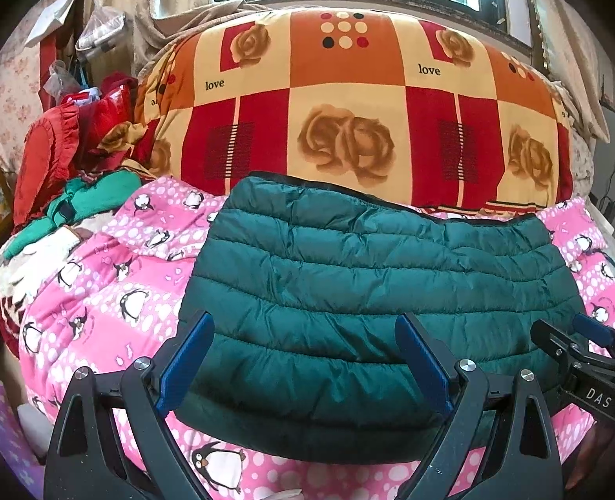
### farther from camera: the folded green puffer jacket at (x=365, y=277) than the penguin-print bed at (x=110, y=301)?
no

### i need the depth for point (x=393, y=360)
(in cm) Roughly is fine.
approximately 14 centimeters

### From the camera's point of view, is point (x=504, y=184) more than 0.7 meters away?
no

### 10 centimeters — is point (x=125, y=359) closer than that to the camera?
no

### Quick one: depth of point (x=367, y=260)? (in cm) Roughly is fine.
approximately 20 centimeters

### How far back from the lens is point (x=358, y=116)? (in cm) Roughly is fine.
approximately 45 centimeters

